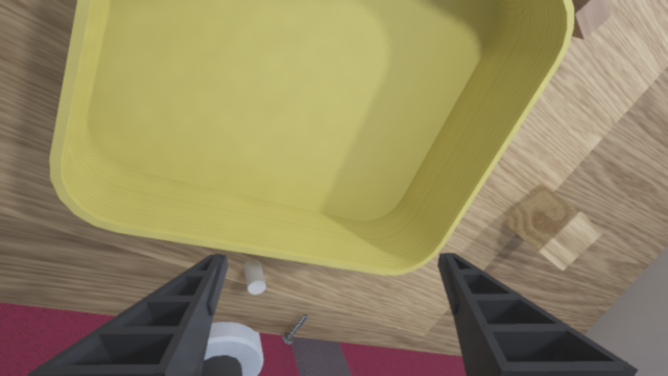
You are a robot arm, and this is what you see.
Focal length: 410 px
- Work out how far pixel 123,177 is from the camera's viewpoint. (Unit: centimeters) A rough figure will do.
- It's about 28cm away.
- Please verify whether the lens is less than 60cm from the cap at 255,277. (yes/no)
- yes
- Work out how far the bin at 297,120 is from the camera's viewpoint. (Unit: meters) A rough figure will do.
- Looks like 0.31m.
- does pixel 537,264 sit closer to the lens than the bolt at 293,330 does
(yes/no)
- no
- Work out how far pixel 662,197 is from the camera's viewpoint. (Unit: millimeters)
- It's 514mm away.
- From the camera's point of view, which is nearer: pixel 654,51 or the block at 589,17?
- The closer one is the block at 589,17.
